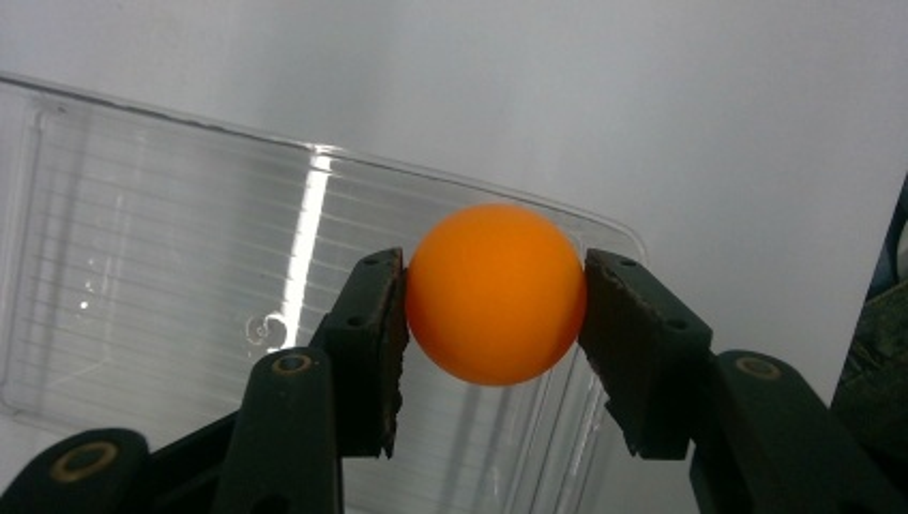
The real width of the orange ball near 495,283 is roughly 0.033m.
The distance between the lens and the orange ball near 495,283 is 0.079m.
